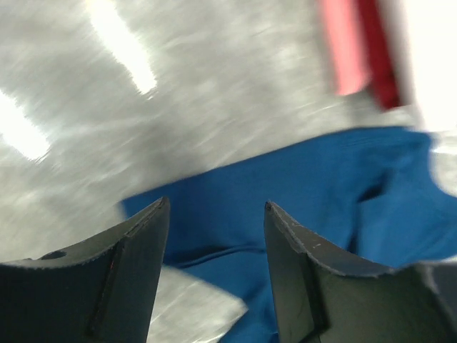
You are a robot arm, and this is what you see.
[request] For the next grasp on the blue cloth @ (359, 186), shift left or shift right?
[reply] Right!
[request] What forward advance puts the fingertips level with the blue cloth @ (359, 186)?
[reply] The blue cloth @ (359, 186) is 94 millimeters ahead.
